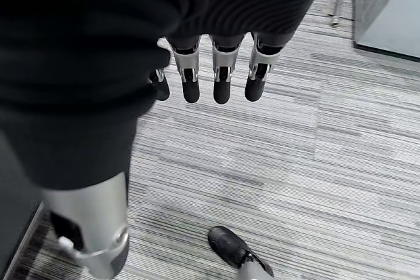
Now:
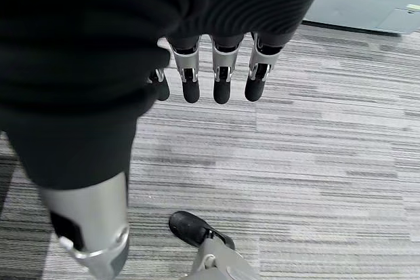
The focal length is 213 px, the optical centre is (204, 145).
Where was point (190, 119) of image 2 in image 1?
[243, 136]
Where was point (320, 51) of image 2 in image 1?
[399, 84]
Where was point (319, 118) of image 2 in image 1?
[390, 157]
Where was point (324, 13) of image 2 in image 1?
[407, 44]
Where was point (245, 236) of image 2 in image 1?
[286, 270]
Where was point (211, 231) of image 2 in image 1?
[250, 254]
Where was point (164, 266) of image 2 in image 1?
[197, 278]
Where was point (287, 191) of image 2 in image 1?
[341, 231]
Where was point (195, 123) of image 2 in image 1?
[248, 141]
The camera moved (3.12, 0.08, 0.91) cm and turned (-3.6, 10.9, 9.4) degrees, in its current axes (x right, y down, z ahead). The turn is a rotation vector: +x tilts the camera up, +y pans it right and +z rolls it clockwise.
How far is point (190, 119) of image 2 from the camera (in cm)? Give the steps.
Same point in image 1: (243, 136)
Lens distortion: small
Without the rotation = (243, 136) rotated by (3.6, -10.9, -9.4) degrees = (199, 120)
Disparity in x = 199 - 190 = 9 px, too small to triangulate
Estimated depth ≈ 66.1 cm
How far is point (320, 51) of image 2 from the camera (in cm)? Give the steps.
Same point in image 1: (399, 84)
Lens distortion: small
Without the rotation = (399, 84) rotated by (3.6, -10.9, -9.4) degrees = (327, 54)
Disparity in x = 327 - 320 = 7 px, too small to triangulate
Estimated depth ≈ 78.5 cm
